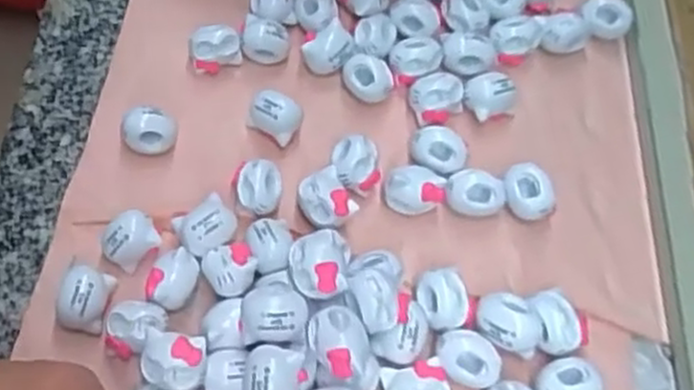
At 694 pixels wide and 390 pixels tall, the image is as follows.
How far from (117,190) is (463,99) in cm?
17.1

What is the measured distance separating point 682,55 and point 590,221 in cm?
10.4

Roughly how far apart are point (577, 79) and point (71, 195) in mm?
260

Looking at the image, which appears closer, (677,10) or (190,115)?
(190,115)

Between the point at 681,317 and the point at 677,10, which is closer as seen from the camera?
the point at 681,317

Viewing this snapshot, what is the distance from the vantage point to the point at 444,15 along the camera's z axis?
15.73 inches

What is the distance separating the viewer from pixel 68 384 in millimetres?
242

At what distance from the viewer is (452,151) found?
36.4cm

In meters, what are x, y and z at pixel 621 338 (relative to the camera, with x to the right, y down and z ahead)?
(0.111, 0.059, 0.364)

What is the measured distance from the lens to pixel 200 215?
31.9 centimetres

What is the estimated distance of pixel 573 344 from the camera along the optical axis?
34.2cm

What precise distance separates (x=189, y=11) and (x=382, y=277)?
0.19 meters

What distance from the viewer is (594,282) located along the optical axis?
0.37 metres

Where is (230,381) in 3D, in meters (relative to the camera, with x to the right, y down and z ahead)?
(-0.047, 0.072, 0.298)

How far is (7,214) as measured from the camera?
0.32 meters

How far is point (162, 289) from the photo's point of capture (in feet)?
1.00

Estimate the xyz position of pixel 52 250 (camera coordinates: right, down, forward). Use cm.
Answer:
(-13.1, 2.6, 31.8)

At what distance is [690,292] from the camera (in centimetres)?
37.0

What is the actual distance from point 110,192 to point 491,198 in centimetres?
17.1

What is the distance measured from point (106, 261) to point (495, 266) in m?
0.17
